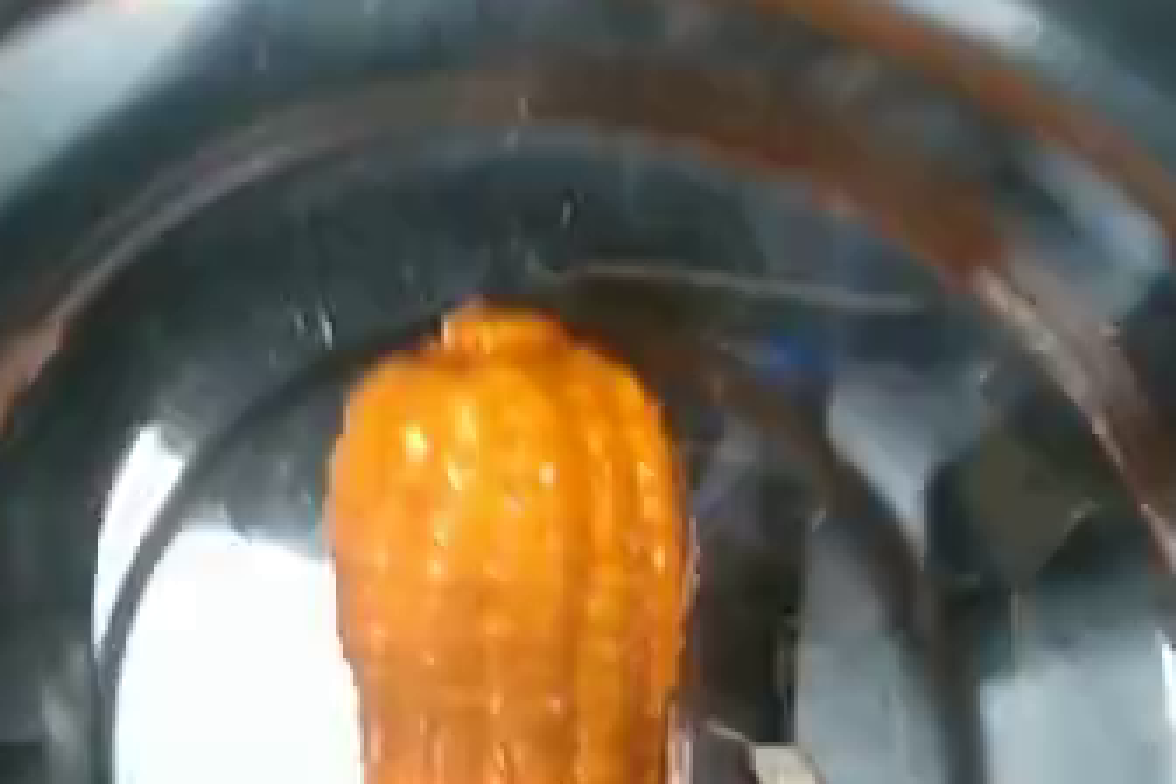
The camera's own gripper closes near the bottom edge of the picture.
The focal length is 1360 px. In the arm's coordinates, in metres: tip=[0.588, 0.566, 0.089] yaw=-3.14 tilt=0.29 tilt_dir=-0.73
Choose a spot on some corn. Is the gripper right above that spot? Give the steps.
Corn: at (512, 684)
Spot straight below the gripper: (406, 774)
Error right in the image ≈ 0.018 m
Error up in the image ≈ 0.016 m
Image right, in the arm's axes = (cos(yaw), sin(yaw)) = (cos(-3.14), sin(-3.14)) = (-1.000, -0.002)
Image up, in the arm's axes = (-sin(yaw), cos(yaw)) = (0.002, -1.000)
Move = error right × image right + error up × image up = 0.018 × (-1.000, -0.002) + 0.016 × (0.002, -1.000) = (-0.018, -0.016) m
Goal = tip + move = (0.588, 0.566) + (-0.018, -0.016) = (0.570, 0.550) m
Length of the move = √((-0.018)² + (-0.016)²) = 0.024 m
Lined up (within 0.02 m)? 0.024 ≥ 0.02, so no
